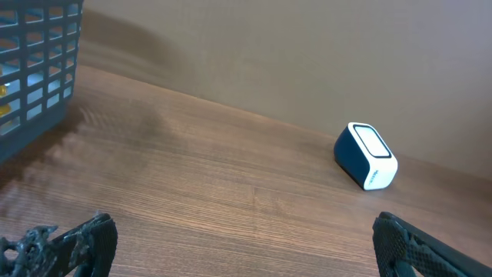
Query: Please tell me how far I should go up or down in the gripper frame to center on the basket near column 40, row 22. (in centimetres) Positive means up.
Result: 6.8
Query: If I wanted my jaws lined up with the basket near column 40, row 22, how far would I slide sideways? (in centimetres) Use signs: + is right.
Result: -21.4
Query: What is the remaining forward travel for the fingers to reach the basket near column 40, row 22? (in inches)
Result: 8.4
